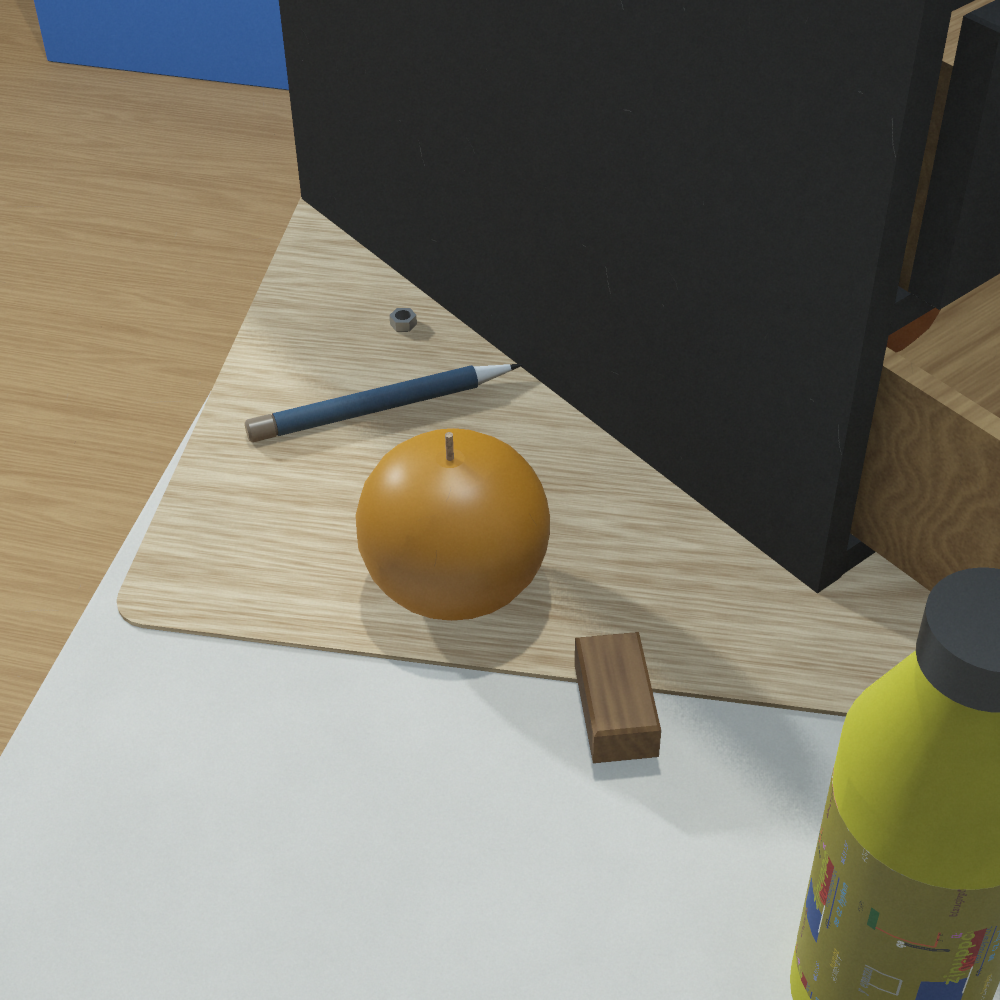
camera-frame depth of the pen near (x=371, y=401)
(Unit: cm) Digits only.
62.3
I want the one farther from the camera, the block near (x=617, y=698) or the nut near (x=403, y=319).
nut
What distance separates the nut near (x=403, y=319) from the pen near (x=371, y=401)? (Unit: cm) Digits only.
6.1
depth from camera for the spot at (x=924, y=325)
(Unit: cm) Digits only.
59.6
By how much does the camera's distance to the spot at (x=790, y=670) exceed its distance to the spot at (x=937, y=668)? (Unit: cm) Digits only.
18.9
